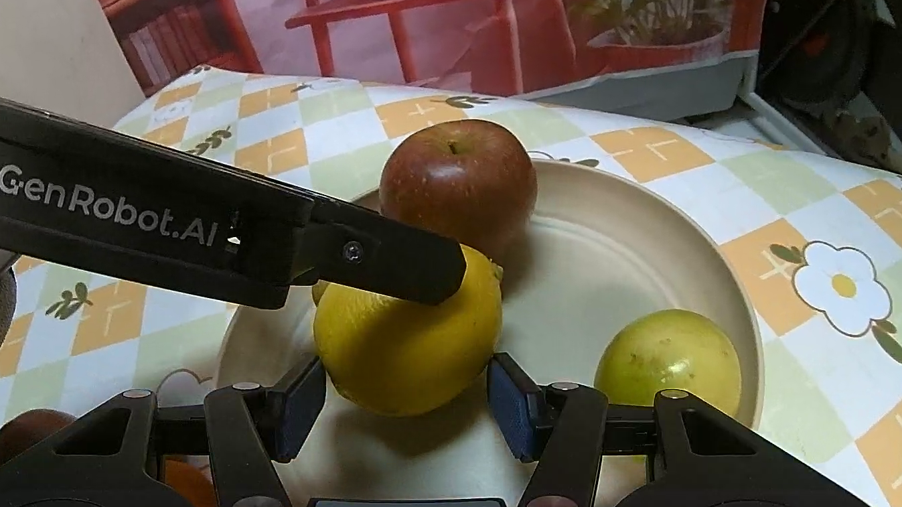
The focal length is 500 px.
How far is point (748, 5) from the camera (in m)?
0.775
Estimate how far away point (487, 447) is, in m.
0.158
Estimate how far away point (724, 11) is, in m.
0.787
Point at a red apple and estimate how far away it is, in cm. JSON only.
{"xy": [461, 180], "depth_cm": 17.9}
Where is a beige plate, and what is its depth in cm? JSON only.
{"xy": [605, 256], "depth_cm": 19.8}
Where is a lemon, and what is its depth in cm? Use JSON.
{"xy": [394, 355], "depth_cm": 12.6}
